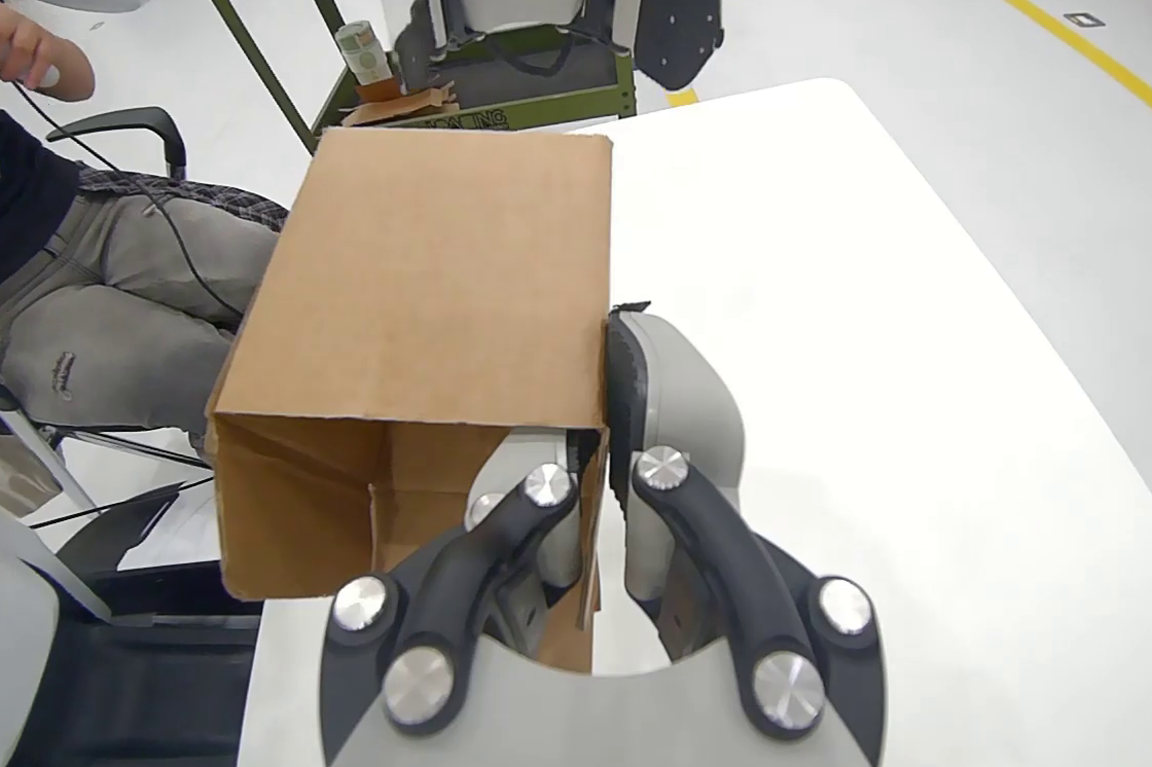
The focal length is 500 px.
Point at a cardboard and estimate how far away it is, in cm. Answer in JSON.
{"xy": [432, 301], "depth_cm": 10.8}
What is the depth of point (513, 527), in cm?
7.9
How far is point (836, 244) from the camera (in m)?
0.43
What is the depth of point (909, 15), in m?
1.71
